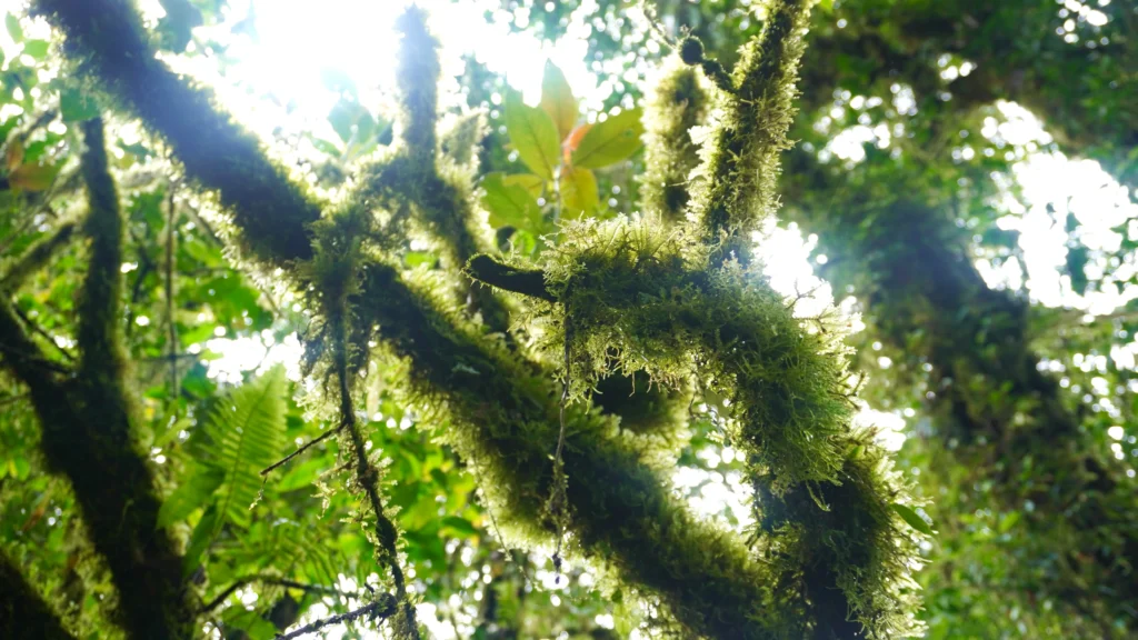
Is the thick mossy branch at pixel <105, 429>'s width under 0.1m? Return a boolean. false
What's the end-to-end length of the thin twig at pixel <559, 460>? about 0.35m
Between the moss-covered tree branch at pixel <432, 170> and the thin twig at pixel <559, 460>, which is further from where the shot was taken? the moss-covered tree branch
